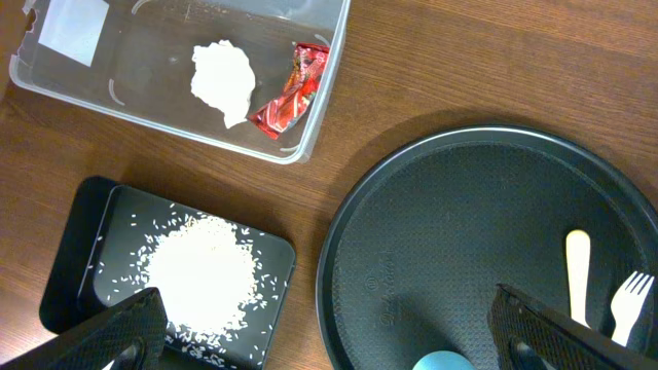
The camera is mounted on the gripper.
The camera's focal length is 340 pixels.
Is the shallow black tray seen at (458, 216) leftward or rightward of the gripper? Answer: Right.
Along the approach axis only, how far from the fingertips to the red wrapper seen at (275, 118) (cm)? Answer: 30.1 cm.
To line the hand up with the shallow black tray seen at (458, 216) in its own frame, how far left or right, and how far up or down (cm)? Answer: Right 14.2 cm, then down 12.2 cm.
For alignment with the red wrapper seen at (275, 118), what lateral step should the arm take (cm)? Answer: Left 6.3 cm.
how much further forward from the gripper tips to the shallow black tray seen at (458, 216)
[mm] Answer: 249 mm.
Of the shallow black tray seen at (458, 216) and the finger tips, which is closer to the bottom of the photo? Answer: The finger tips.
